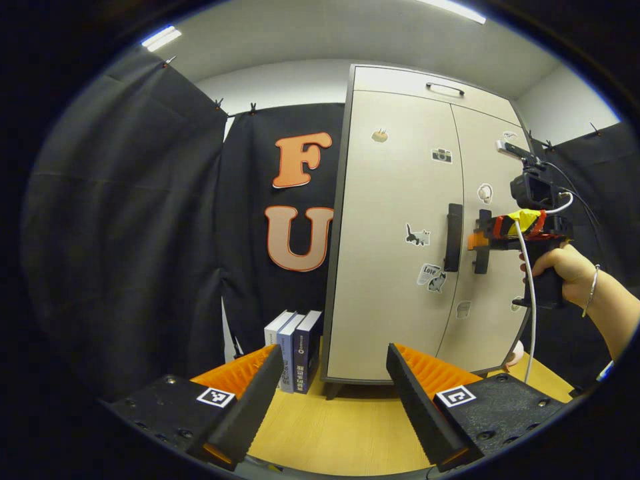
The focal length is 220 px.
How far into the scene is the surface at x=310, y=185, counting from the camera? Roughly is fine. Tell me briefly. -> Looking through the camera, the surface at x=310, y=185 is about 90 centimetres away.
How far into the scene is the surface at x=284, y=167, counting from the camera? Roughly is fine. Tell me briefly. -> Looking through the camera, the surface at x=284, y=167 is about 92 centimetres away.
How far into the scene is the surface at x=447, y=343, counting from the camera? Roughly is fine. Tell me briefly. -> Looking through the camera, the surface at x=447, y=343 is about 38 centimetres away.
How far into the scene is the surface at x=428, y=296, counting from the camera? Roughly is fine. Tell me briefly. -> Looking through the camera, the surface at x=428, y=296 is about 39 centimetres away.
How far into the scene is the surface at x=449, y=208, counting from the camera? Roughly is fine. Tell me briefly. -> Looking through the camera, the surface at x=449, y=208 is about 35 centimetres away.
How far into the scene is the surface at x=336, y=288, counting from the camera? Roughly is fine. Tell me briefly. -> Looking through the camera, the surface at x=336, y=288 is about 42 centimetres away.
